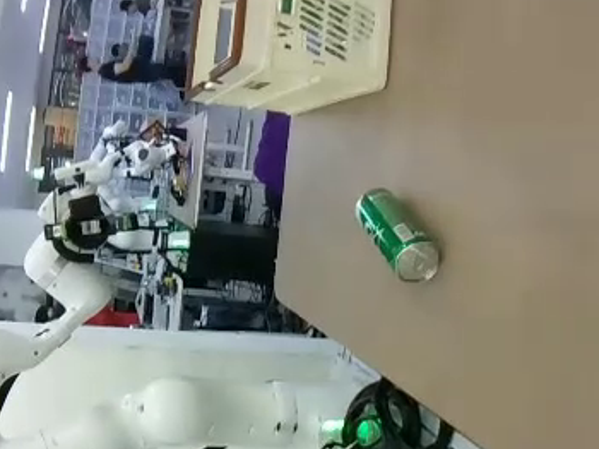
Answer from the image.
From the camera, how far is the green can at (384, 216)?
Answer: 65.8 centimetres
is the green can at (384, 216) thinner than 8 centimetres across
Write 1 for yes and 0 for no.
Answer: 1
